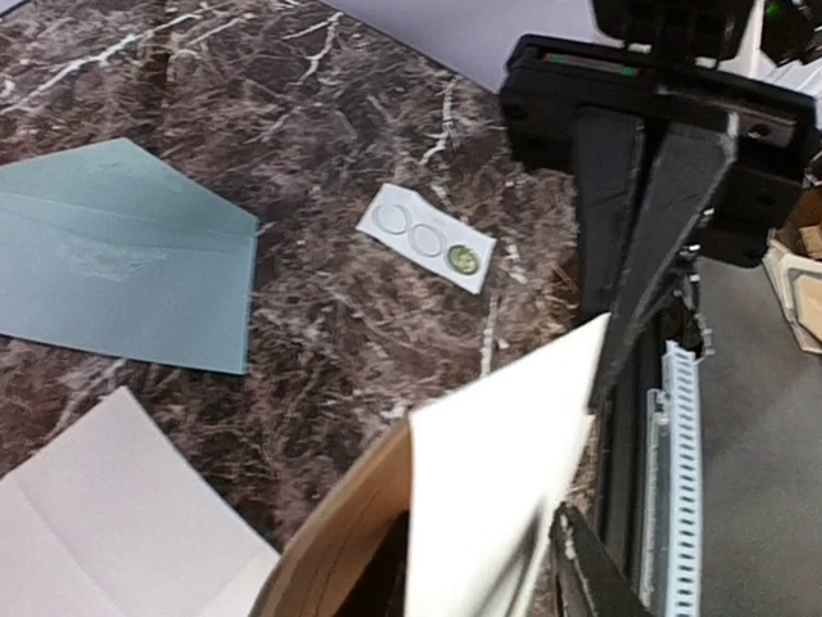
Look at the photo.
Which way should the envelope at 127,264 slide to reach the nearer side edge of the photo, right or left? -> left
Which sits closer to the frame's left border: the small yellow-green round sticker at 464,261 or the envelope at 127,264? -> the envelope
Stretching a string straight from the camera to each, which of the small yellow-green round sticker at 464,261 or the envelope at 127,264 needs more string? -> the small yellow-green round sticker
